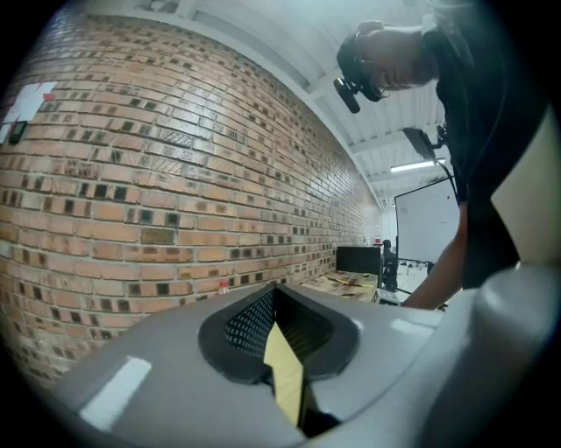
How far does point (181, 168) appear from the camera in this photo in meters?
0.38

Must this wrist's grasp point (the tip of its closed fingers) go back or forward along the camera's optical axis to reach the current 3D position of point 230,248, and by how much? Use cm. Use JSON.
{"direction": "forward", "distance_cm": 38.7}

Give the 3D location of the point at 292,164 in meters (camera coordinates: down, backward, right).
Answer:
(-0.365, -0.790, 0.095)

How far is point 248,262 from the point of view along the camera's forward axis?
1.793 ft

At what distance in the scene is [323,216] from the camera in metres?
1.03

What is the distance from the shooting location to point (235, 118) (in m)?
0.52

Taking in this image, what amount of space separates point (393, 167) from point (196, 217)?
345.2 cm

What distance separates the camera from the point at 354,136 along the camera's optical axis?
192.1 cm

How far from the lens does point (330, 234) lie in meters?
1.10

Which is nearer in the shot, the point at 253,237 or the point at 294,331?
the point at 294,331

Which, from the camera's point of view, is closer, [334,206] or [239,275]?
[239,275]

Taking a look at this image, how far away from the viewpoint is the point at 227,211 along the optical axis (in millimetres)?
496

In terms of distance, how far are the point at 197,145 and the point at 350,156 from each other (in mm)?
2224

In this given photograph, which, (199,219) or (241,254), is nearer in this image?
(199,219)

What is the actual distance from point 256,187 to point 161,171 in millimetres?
382

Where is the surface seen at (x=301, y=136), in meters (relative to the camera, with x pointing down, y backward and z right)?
(-0.649, -0.898, 0.188)

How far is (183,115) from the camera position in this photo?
14.30 inches

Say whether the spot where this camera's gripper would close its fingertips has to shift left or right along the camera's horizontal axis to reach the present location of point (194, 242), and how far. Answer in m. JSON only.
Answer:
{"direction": "left", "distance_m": 0.290}

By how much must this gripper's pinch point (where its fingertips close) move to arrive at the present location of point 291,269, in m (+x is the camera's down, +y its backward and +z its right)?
(0.223, -0.620, 0.073)

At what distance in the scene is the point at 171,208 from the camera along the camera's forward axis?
359 mm

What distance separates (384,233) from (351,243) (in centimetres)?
356.7

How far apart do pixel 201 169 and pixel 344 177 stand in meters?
1.56

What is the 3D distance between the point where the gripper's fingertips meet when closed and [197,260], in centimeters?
41.8

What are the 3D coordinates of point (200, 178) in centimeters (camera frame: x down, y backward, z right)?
(-15.8, -42.5, -27.6)

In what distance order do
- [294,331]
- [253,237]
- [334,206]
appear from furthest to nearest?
[334,206], [253,237], [294,331]

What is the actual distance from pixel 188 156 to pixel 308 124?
1038mm

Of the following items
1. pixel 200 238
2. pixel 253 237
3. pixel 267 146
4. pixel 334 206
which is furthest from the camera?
pixel 334 206
